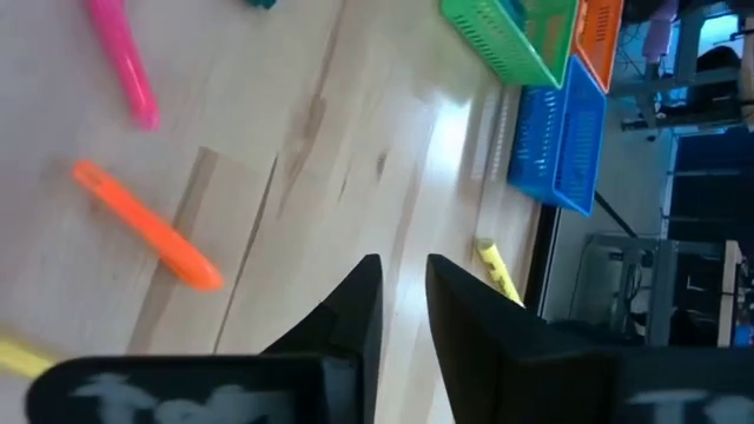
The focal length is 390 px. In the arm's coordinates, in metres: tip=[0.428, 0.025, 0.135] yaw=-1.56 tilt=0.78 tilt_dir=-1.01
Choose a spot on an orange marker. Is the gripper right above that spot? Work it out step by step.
Orange marker: at (182, 257)
Spot straight below the gripper: (230, 242)
Offset right in the picture ≈ -0.028 m
Offset up in the picture ≈ -0.005 m
Picture right, in the arm's axes = (cos(yaw), sin(yaw)) = (cos(-1.56), sin(-1.56)) = (0.011, -1.000)
Picture up, in the arm's axes = (-sin(yaw), cos(yaw)) = (1.000, 0.011)
Move = offset right · picture right + offset up · picture up = -0.028 · (0.011, -1.000) + (-0.005) · (1.000, 0.011) = (-0.005, 0.028) m
Goal = tip + move = (0.428, 0.025) + (-0.005, 0.028) = (0.423, 0.053) m
Distance to move = √((-0.005)² + 0.028²) = 0.028 m
Lined up (within 0.02 m)? 0.028 ≥ 0.02, so no
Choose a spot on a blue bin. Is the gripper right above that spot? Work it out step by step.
Blue bin: at (554, 169)
Spot straight below the gripper: (230, 242)
Offset right in the picture ≈ 0.300 m
Offset up in the picture ≈ 0.062 m
Picture right, in the arm's axes = (cos(yaw), sin(yaw)) = (cos(-1.56), sin(-1.56)) = (0.011, -1.000)
Picture up, in the arm's axes = (-sin(yaw), cos(yaw)) = (1.000, 0.011)
Move = offset right · picture right + offset up · picture up = 0.300 · (0.011, -1.000) + 0.062 · (1.000, 0.011) = (0.065, -0.299) m
Goal = tip + move = (0.428, 0.025) + (0.065, -0.299) = (0.493, -0.274) m
Distance to move = √(0.065² + (-0.299)²) = 0.306 m
Lined up (within 0.02 m)? 0.306 ≥ 0.02, so no
